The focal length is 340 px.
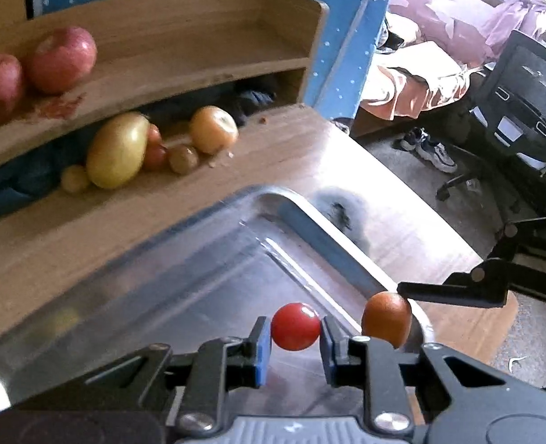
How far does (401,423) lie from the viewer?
53mm

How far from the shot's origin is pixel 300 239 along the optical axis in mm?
271

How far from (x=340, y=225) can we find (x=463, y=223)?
4.409 feet

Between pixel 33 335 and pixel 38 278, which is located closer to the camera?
pixel 33 335

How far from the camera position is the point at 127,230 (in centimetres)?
24.9

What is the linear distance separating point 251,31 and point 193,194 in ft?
0.780

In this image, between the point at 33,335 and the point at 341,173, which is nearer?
the point at 33,335

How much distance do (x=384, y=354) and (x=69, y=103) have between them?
29.7cm

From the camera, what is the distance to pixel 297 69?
368 mm

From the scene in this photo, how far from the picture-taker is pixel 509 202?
1.475 m

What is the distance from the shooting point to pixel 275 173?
1.035 ft

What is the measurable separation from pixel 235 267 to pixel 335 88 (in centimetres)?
40.6

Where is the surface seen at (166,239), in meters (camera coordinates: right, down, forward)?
(-0.077, 0.012, 0.232)

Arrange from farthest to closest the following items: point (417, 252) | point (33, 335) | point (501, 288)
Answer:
point (417, 252) > point (33, 335) > point (501, 288)

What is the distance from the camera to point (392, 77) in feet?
4.009

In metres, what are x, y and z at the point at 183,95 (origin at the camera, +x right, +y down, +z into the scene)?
(-0.091, -0.127, 0.310)

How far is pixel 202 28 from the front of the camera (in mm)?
345
